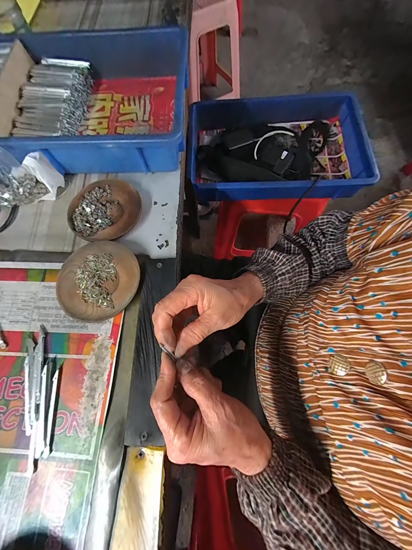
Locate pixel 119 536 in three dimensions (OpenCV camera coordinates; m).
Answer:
(-0.089, 0.267, 0.215)

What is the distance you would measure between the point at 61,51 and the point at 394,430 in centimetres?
77.6

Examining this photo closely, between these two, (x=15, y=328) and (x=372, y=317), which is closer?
(x=372, y=317)

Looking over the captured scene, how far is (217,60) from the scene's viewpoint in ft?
4.614

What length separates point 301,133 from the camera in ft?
1.984

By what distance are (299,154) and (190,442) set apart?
2.199 feet

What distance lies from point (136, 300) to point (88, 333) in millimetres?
76

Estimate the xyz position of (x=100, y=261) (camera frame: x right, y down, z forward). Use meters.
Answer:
(-0.156, -0.019, 0.312)

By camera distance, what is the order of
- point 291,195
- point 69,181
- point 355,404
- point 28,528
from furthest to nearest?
point 291,195
point 69,181
point 28,528
point 355,404

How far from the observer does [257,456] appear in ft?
0.592

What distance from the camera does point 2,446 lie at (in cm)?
24.7

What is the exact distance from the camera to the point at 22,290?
1.020ft

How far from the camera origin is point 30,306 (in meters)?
0.303

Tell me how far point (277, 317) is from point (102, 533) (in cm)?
33.1

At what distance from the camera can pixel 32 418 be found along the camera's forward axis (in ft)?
0.829

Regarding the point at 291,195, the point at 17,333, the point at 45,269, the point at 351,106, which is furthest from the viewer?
the point at 351,106

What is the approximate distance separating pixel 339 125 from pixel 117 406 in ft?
2.662

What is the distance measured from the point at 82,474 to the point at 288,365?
0.907 ft

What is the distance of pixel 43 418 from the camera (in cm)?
25.3

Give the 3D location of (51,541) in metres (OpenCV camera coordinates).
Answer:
(-0.160, 0.277, 0.219)

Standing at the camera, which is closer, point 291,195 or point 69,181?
point 69,181

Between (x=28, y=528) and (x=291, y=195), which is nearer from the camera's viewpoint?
(x=28, y=528)

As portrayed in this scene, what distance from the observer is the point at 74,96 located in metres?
0.403
